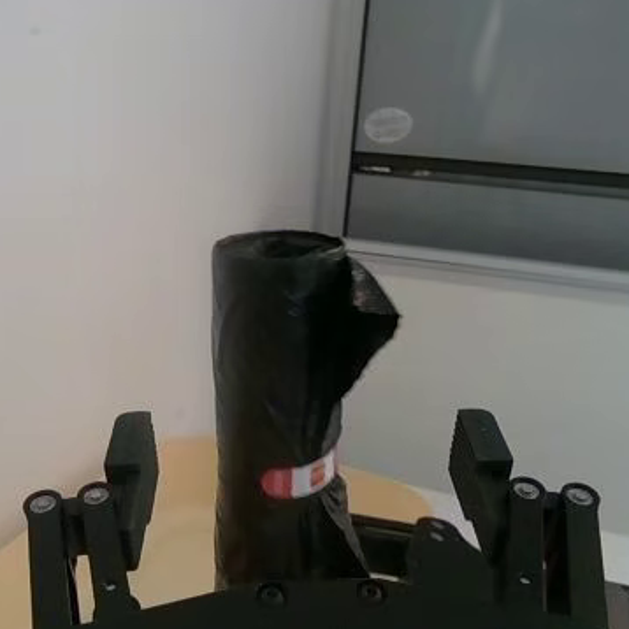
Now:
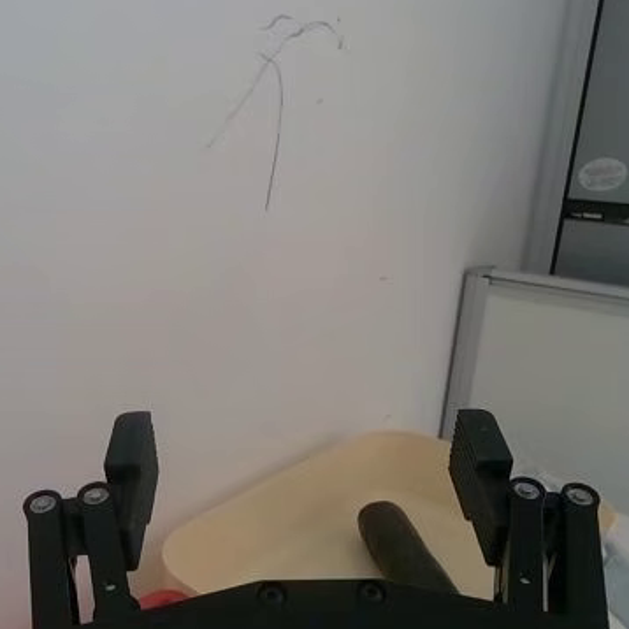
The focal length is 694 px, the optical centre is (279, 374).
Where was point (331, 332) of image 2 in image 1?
[92, 326]
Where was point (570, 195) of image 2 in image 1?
[357, 148]
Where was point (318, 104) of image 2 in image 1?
[34, 32]
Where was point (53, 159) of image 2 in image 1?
out of view
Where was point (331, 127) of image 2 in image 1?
[58, 64]
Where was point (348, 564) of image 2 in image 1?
hidden
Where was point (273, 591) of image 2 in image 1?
on the gripper
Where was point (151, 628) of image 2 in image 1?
on the gripper
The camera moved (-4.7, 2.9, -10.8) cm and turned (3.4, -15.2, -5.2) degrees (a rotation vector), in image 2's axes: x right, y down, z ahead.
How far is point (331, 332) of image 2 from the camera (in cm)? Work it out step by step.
In image 1: (92, 326)
Lens distortion: small
Corrected for the turn = (92, 326) rotated by (-3.4, 15.2, 5.2) degrees = (284, 360)
Shift in x = 284 - 331 = -47 px
Pixels from centre = 284 - 279 = 5 px
Depth = (focal length * move right - pixels from centre * move ahead) / shift = (694 * (-4.7) - 5 * (-10.8)) / (-47) = (-3261.8 - (-54)) / (-47) = -3207.8 / (-47) = 68.3 cm
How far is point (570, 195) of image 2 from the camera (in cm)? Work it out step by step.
In image 1: (357, 148)
Lens distortion: small
Corrected for the turn = (357, 148) rotated by (-3.4, 15.2, 5.2) degrees = (571, 195)
Shift in x = 571 - 570 = 1 px, too small to triangulate
Depth ≈ 108.2 cm
